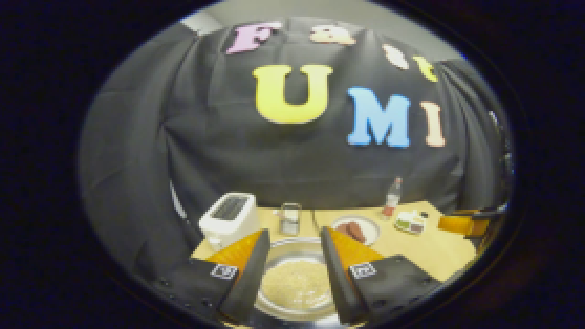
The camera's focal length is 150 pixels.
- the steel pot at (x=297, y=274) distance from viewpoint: 30 centimetres
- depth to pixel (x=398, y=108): 54 centimetres
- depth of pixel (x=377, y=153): 61 centimetres
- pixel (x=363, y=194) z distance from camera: 68 centimetres
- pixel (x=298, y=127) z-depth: 60 centimetres
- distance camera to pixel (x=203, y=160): 64 centimetres
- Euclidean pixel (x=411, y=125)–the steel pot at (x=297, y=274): 88 centimetres
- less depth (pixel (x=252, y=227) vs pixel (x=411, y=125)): pixel (x=252, y=227)
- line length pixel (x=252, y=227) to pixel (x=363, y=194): 56 centimetres
